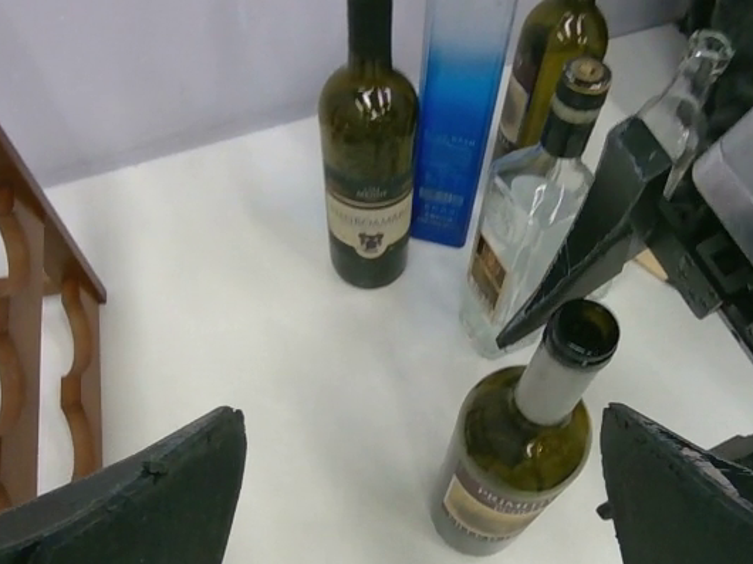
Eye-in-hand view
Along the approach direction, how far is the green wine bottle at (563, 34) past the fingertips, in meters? 0.421 meters
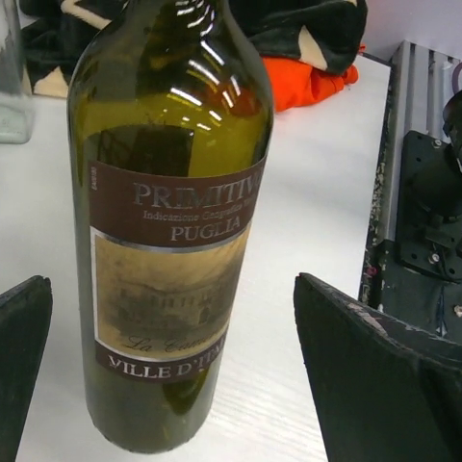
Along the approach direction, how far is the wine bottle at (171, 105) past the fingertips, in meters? 0.022 meters
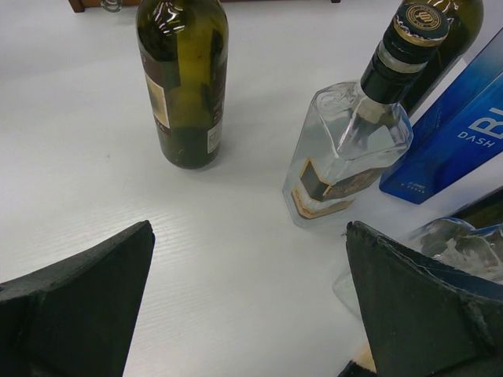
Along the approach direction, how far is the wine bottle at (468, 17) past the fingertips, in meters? 0.208 meters
